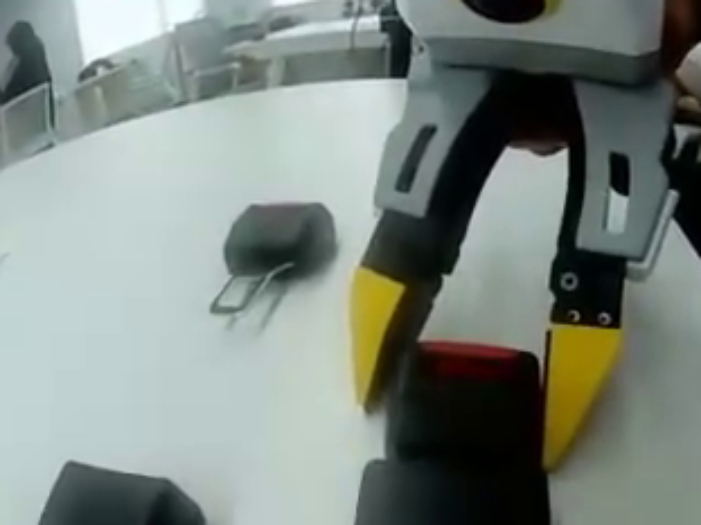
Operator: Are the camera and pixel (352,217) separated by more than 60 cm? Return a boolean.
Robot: False
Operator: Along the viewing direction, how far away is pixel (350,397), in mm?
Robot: Approximately 172 mm.
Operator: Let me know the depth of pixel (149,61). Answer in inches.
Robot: Approximately 143.3 in.
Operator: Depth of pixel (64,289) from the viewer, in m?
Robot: Approximately 0.283 m.
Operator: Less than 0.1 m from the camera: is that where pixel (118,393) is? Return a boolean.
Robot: False
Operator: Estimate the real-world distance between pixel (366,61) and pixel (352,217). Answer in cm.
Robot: Approximately 237.0 cm.
